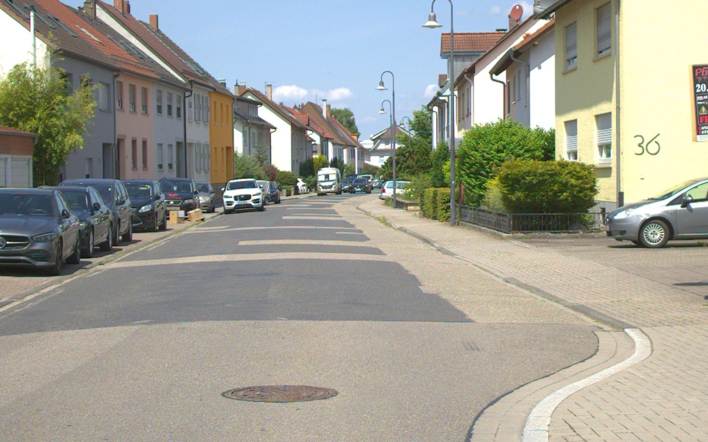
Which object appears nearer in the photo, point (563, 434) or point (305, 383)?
point (563, 434)

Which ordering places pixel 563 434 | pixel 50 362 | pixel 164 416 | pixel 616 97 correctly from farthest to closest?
1. pixel 616 97
2. pixel 50 362
3. pixel 164 416
4. pixel 563 434

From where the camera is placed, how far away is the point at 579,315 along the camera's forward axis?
58.9 ft

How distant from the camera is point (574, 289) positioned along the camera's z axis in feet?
73.5

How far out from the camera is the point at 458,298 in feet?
65.4

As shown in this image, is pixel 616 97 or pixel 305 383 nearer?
pixel 305 383

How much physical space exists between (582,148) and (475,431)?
124 ft

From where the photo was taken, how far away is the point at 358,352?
44.8ft

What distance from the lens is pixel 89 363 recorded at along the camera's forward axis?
13.5 m

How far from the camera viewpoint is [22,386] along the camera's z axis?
12054 millimetres

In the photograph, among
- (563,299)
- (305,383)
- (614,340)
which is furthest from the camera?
(563,299)

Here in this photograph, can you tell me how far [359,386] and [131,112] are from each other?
5969 cm

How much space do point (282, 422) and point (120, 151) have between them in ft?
201

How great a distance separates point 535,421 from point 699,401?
1.24m

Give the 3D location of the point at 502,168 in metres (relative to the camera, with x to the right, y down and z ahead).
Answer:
(4.54, -1.59, 47.39)

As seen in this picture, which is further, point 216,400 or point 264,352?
point 264,352

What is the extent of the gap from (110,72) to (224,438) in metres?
58.5

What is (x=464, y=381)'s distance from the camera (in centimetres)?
1183

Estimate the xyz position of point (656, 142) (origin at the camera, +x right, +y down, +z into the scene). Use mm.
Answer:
(7349, -1905, 37635)

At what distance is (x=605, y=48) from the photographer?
4188cm

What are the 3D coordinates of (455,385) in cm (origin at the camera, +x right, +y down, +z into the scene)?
(75, 123, 1161)

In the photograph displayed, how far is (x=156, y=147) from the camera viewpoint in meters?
76.8

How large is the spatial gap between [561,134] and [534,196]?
11.5 meters
